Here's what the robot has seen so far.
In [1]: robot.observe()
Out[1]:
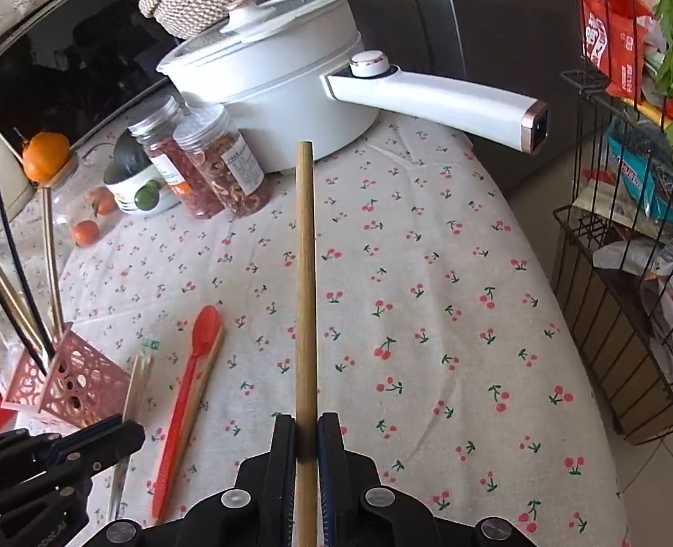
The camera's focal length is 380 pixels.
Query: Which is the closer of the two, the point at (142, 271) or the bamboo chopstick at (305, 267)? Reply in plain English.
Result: For the point at (142, 271) versus the bamboo chopstick at (305, 267), closer to the camera is the bamboo chopstick at (305, 267).
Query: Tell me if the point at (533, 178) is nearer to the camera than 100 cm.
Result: Yes
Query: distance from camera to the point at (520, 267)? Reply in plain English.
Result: From where the picture was taken, the point at (520, 267) is about 26.5 cm away.
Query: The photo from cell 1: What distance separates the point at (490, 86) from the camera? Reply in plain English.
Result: The camera sees the point at (490, 86) at a depth of 50.2 cm.
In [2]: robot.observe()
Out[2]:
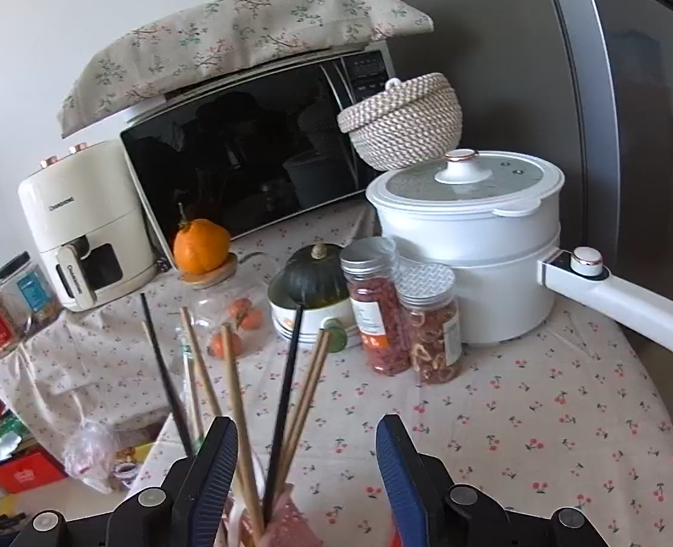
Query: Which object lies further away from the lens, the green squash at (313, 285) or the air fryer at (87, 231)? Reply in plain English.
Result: Of the green squash at (313, 285) and the air fryer at (87, 231), the one sitting further away is the air fryer.
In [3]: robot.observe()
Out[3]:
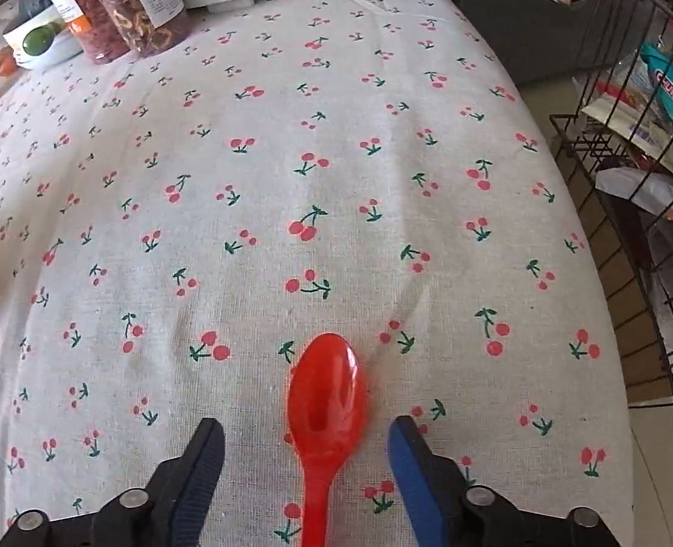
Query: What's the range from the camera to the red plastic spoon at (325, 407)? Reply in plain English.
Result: Looking through the camera, the red plastic spoon at (325, 407) is about 12.0 cm away.
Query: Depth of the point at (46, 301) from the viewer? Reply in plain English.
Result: From the lens, the point at (46, 301) is about 15.7 cm away.
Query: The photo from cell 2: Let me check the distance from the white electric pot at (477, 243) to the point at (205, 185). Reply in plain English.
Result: The real-world distance between the white electric pot at (477, 243) and the point at (205, 185) is approximately 41.6 cm.
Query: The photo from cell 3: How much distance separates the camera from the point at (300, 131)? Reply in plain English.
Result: Seen from the camera, the point at (300, 131) lies at a depth of 18.7 cm.
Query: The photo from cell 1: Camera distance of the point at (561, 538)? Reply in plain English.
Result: Looking through the camera, the point at (561, 538) is about 14.1 cm away.
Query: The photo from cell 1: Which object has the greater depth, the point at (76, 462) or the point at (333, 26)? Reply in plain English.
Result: Between the point at (76, 462) and the point at (333, 26), the object deeper in the scene is the point at (333, 26).
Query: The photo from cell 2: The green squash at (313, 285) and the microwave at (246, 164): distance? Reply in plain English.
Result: The microwave at (246, 164) lies at a distance from the green squash at (313, 285) of about 24.8 cm.
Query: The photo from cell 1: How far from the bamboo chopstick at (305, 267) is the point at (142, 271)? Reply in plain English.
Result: Going straight from the point at (142, 271) to the bamboo chopstick at (305, 267) covers 33.9 cm.
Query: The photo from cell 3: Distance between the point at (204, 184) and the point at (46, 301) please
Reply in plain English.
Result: A string stretched from the point at (204, 184) to the point at (46, 301) would measure 10.7 cm.
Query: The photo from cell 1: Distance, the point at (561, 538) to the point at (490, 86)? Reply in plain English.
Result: A straight line from the point at (561, 538) to the point at (490, 86) would be 57.9 cm long.
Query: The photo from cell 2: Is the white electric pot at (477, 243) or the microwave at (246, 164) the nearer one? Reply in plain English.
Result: Measured from the camera, the closer of the white electric pot at (477, 243) and the microwave at (246, 164) is the white electric pot.
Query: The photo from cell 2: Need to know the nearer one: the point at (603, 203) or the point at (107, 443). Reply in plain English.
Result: Comparing the point at (603, 203) and the point at (107, 443), the smaller distance from the camera belongs to the point at (603, 203).
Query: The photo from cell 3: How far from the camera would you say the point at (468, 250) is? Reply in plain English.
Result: The picture puts the point at (468, 250) at a depth of 14.8 cm.
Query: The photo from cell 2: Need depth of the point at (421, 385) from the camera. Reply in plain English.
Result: Seen from the camera, the point at (421, 385) lies at a depth of 38.9 cm.
